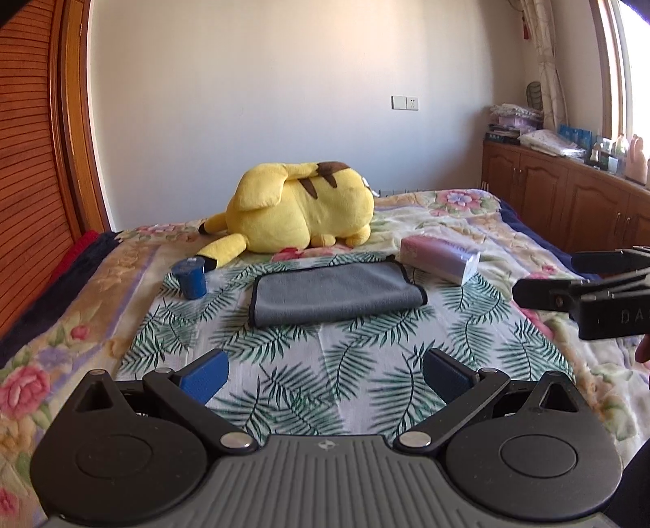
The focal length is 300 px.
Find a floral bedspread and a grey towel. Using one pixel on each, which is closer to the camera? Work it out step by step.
Floral bedspread: pixel (96, 332), depth ≈ 44.3 cm
Grey towel: pixel (341, 292), depth ≈ 52.1 cm
Compare the depths: 44.3 < 52.1
Closer to the camera: floral bedspread
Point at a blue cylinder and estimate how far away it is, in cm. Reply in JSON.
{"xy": [188, 272], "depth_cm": 50.5}
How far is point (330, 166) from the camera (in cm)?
72.8
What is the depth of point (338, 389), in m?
0.35
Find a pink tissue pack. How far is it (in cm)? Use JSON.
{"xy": [447, 261], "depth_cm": 54.7}
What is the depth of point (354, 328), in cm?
45.3
